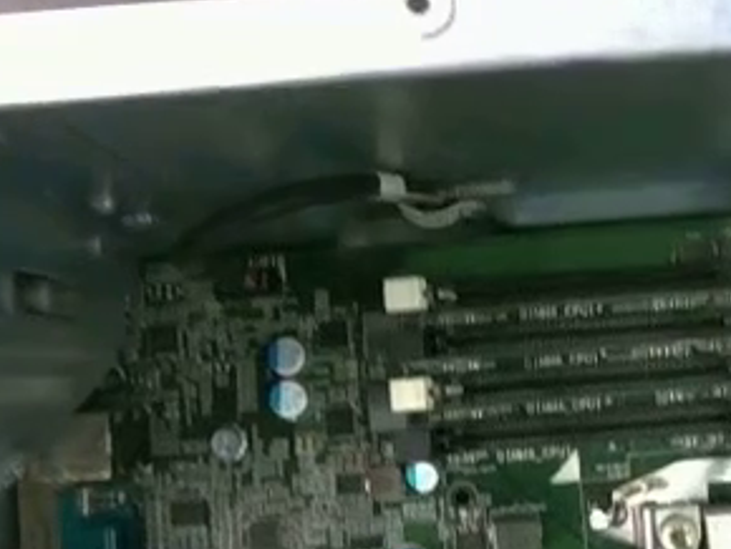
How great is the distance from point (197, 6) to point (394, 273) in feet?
0.493

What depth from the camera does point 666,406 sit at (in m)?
0.214

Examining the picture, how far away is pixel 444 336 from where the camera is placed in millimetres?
212

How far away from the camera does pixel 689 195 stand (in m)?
0.201

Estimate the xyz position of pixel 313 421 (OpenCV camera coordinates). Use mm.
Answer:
(-11, 32, 221)

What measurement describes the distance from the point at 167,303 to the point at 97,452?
40 mm

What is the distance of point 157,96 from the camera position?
77 millimetres

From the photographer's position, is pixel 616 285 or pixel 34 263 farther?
pixel 616 285

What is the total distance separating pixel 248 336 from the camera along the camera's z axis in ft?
0.736

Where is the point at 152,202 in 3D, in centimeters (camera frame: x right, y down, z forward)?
(-3.5, -1.2, 16.8)

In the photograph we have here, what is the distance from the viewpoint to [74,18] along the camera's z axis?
75mm

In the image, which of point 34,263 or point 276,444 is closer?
point 34,263

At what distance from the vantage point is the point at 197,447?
0.731ft

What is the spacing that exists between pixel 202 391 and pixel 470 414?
59 millimetres

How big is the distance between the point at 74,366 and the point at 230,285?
0.067m

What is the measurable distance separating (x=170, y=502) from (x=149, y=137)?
11.1 cm

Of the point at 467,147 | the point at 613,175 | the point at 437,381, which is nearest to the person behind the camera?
the point at 467,147

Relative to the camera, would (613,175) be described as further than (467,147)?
Yes

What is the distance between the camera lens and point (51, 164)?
5.44 inches

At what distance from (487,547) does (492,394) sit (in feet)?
0.108

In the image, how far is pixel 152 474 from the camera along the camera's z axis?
0.731 ft

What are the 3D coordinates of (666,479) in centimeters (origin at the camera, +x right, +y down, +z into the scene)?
(6.5, 4.5, 21.2)

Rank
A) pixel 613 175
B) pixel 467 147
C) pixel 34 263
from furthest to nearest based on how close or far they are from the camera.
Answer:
pixel 613 175 > pixel 467 147 > pixel 34 263
